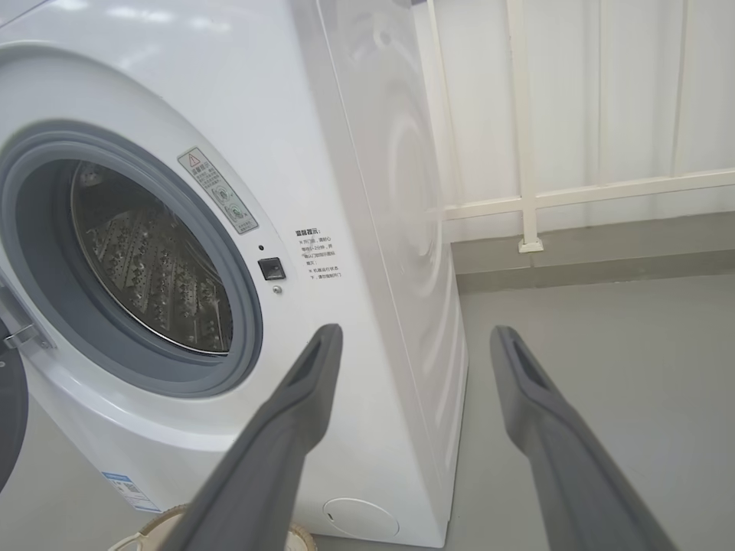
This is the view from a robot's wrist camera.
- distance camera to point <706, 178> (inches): 37.1
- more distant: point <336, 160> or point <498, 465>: point <498, 465>
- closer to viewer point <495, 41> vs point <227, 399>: point <227, 399>
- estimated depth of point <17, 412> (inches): 20.2
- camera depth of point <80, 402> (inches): 22.0
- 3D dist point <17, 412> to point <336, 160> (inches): 21.9
